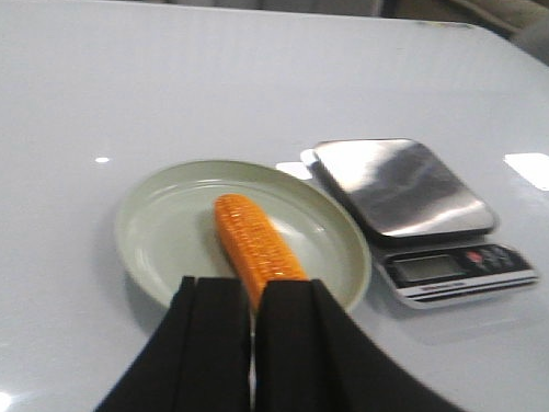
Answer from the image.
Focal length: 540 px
Question: does the corn at <254, 240> sit closer to the lens than the surface at <281, 322> does
1: Yes 2: No
Answer: 2

Question: Roughly how far is the corn at <254, 240> from the surface at <281, 322> in the actual scene?
1: 6.4 inches 2: 1.9 inches 3: 11.6 inches 4: 3.5 inches
Answer: 3

Question: Does the surface at <201, 270> fall at a range of less than 28 inches from the camera?
1: Yes 2: No
Answer: 1

